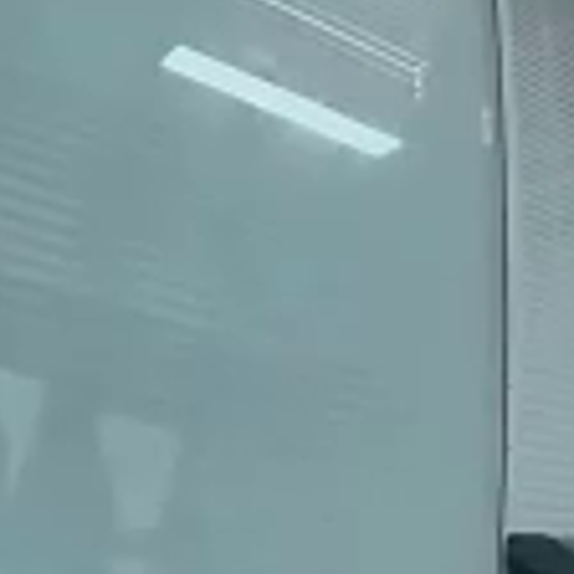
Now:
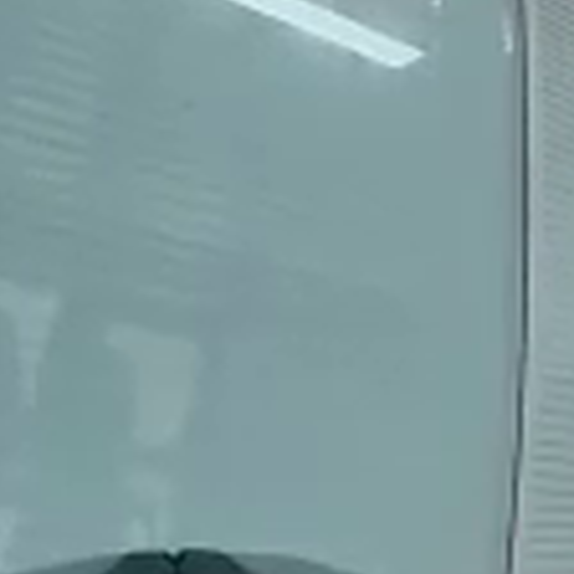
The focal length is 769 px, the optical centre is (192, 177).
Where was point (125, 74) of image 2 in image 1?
[117, 166]
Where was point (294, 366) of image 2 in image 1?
[275, 452]
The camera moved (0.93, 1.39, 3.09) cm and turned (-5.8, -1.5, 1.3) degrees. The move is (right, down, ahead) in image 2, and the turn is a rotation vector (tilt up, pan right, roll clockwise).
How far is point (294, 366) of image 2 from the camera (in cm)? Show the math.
In image 1: (275, 452)
Lens distortion: too large to triangulate
Depth ~ 83.3 cm
